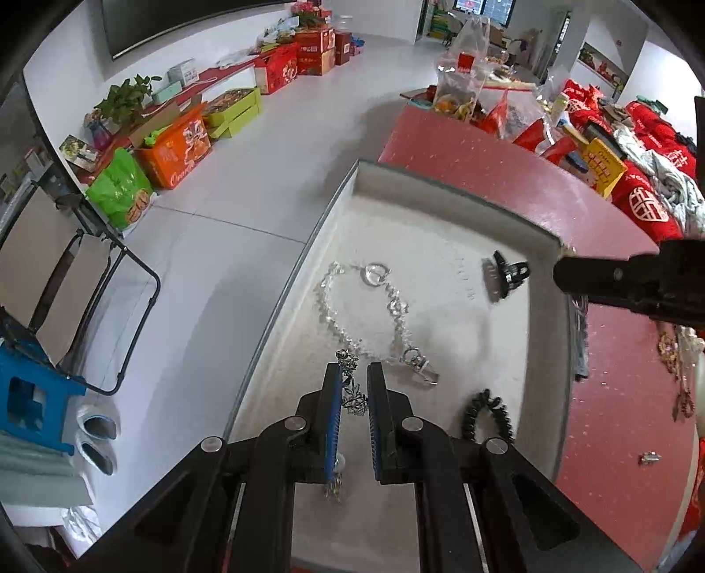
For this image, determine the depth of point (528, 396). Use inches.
Somewhere near 6.7 in.
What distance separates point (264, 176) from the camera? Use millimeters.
The depth is 1029 mm.
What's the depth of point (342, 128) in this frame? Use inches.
Approximately 48.8 in.
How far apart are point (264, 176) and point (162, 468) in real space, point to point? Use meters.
1.154 m
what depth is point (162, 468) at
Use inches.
Depth: 21.3 in.
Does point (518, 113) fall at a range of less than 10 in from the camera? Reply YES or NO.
NO.
